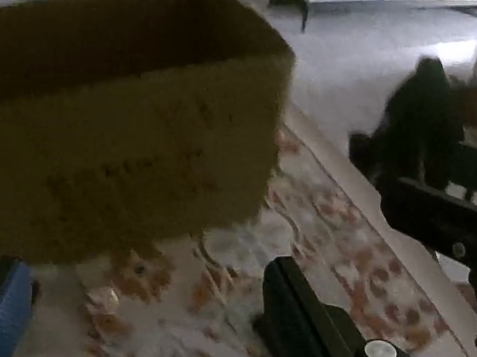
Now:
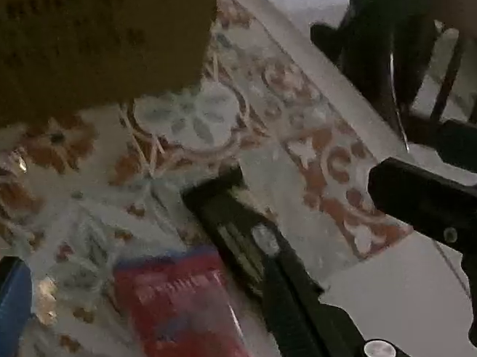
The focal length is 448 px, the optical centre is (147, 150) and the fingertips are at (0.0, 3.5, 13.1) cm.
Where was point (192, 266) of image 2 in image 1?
out of view
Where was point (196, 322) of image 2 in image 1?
out of view
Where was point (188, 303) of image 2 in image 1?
out of view
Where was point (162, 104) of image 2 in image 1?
[228, 235]
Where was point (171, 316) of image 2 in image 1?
out of view
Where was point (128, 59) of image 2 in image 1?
[201, 202]
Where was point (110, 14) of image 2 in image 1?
[190, 169]
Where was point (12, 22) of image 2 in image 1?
[107, 181]
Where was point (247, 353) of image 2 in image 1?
out of view
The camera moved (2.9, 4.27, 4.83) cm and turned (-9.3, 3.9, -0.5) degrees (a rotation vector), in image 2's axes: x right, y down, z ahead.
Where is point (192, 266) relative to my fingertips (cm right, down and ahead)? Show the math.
Match in image 1: out of view, so can't triangulate
Depth by eye ≈ 21.7 cm
Right of the camera ≈ 2.2 cm
Down from the camera ≈ 5.8 cm
Offset = (right, down, depth) - fingertips = (2.2, 5.8, 21.7) - (0.0, 3.5, 13.1) = (2.2, 2.3, 8.6) cm
Between the fingers? no
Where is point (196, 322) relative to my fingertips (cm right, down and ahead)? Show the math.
Match in image 1: out of view, so can't triangulate
Depth by eye ≈ 19.1 cm
Right of the camera ≈ 2.2 cm
Down from the camera ≈ 7.8 cm
Offset = (right, down, depth) - fingertips = (2.2, 7.8, 19.1) - (0.0, 3.5, 13.1) = (2.2, 4.3, 6.0) cm
Between the fingers? no
